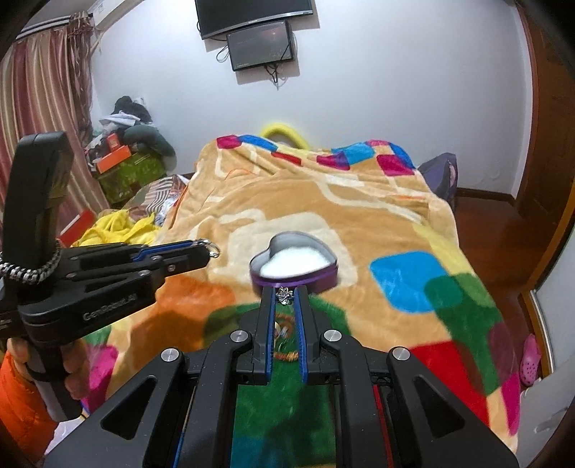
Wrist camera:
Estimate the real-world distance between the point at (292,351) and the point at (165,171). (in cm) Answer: 201.1 centimetres
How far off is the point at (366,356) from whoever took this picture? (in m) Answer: 0.068 metres
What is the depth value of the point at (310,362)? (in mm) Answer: 68 millimetres
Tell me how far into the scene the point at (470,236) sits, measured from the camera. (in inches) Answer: 40.2 inches
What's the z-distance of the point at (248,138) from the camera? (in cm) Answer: 77.1 centimetres
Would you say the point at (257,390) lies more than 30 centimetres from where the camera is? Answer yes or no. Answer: no
